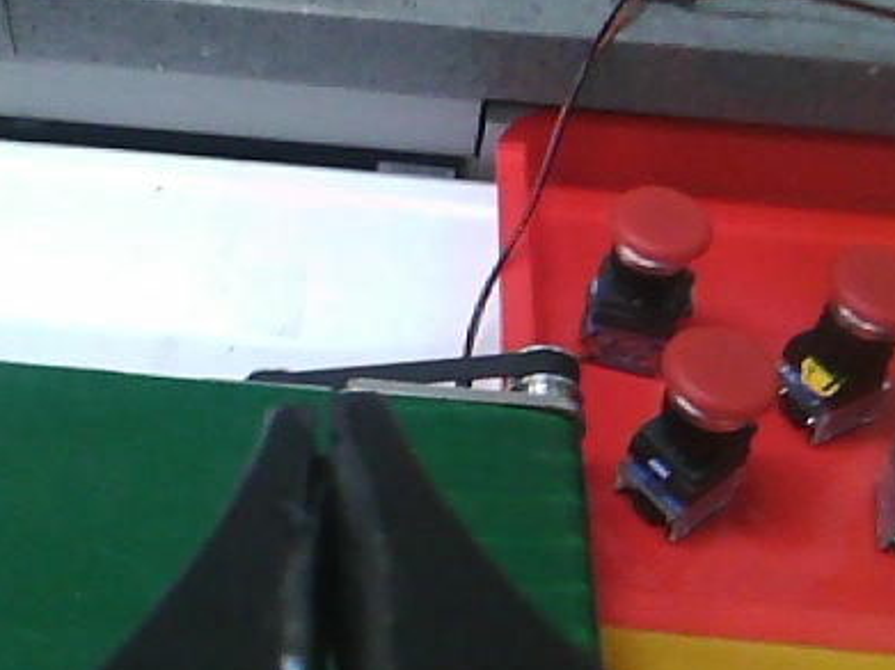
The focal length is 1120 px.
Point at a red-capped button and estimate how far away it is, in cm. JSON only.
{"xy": [719, 373], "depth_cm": 36.9}
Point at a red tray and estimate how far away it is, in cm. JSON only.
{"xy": [786, 568], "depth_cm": 40.1}
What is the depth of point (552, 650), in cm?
7.0
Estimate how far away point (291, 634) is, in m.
0.07
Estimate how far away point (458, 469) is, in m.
0.35
